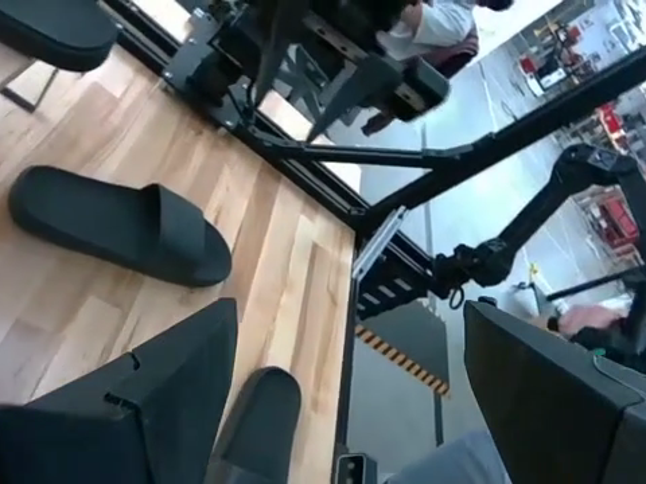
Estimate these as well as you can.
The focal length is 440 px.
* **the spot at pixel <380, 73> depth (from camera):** 323 millimeters.
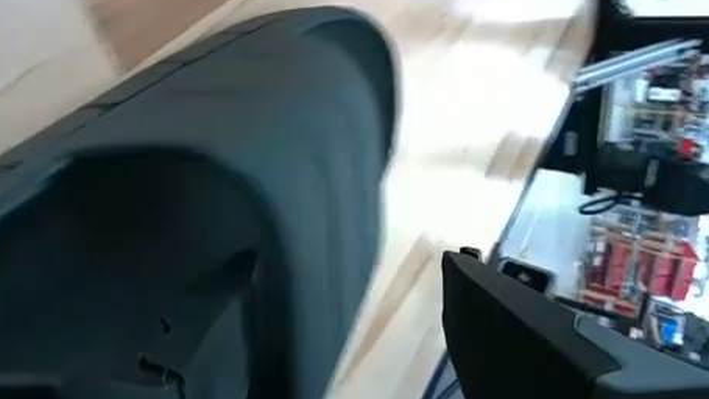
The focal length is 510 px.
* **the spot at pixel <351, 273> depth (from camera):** 135 millimeters.
